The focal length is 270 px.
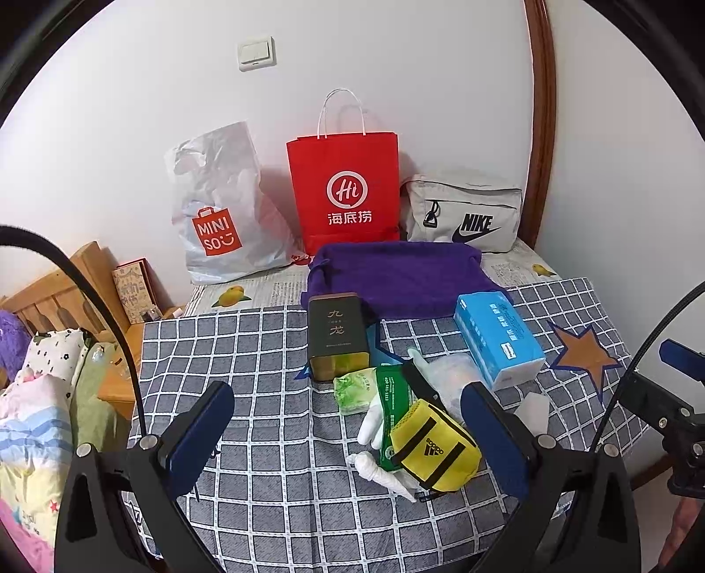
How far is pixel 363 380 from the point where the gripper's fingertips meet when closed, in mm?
211

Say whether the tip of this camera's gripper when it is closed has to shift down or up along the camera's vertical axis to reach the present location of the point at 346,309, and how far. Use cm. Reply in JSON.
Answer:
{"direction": "up", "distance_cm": 3.0}

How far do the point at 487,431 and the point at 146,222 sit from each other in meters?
0.905

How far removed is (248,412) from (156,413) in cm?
15.9

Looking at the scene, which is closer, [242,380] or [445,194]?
[242,380]

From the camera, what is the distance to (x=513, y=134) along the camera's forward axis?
581 mm

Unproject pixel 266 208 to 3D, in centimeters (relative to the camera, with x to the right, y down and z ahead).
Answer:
(-16.6, -20.0, 51.1)

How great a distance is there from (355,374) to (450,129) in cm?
67.1

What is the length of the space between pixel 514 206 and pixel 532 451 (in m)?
0.712

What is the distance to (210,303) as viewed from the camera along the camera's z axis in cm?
51.8

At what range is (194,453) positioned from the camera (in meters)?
0.070

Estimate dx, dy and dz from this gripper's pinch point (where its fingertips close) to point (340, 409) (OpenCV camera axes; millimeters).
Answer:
(-9, 91, 185)

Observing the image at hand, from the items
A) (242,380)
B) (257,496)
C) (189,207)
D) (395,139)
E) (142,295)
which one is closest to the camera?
(257,496)

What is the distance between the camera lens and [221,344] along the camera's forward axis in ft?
1.396

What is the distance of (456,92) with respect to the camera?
20.03 inches

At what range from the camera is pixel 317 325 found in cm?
37.1

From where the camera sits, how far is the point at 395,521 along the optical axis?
0.707 ft

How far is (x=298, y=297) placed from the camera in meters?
0.524

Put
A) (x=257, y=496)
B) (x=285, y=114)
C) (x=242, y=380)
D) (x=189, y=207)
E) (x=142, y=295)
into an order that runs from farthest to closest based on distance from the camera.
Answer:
(x=142, y=295)
(x=285, y=114)
(x=189, y=207)
(x=242, y=380)
(x=257, y=496)

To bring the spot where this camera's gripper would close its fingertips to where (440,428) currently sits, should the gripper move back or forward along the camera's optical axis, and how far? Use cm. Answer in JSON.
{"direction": "forward", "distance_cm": 13.9}

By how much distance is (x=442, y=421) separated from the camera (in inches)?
10.76

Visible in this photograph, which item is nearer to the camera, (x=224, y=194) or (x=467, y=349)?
(x=467, y=349)

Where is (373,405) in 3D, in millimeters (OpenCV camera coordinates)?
(30, 116, 303)

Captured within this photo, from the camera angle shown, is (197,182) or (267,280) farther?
(267,280)

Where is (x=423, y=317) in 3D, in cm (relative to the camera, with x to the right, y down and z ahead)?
(12.9, 1.9, 45.2)

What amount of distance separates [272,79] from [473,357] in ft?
2.395

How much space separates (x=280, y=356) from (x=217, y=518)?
26.0cm
